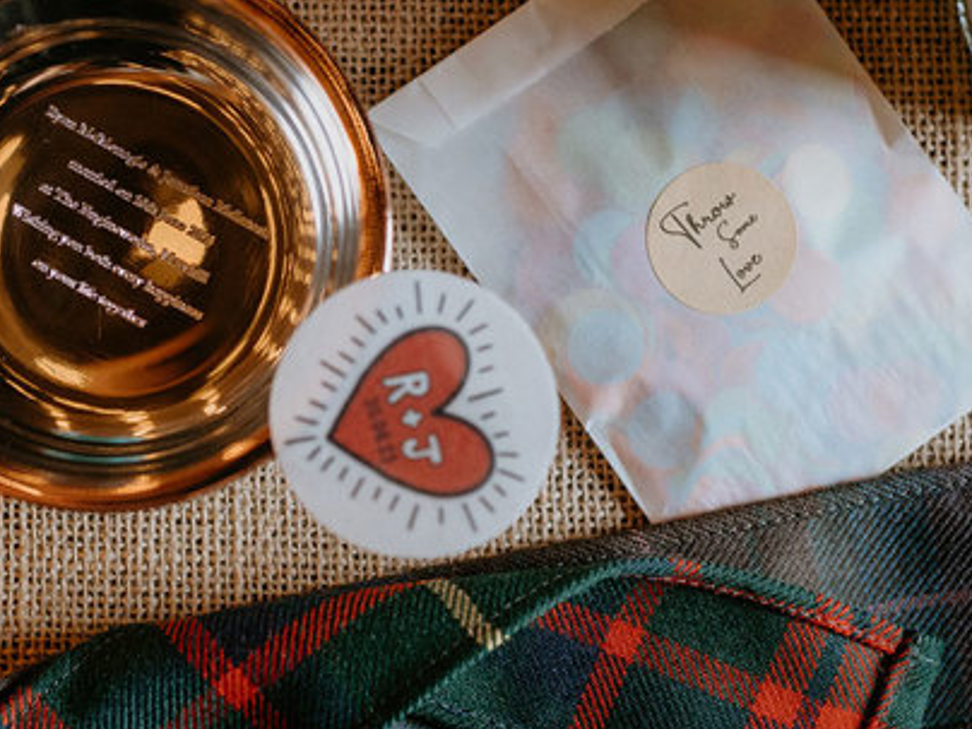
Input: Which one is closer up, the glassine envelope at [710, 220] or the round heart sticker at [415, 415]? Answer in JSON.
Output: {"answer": "round heart sticker"}
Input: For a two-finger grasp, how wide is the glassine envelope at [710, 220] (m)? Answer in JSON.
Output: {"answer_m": 0.077}
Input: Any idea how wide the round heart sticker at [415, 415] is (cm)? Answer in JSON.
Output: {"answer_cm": 4.1}
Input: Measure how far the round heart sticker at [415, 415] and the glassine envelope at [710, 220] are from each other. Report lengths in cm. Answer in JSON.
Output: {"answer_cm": 10.0}
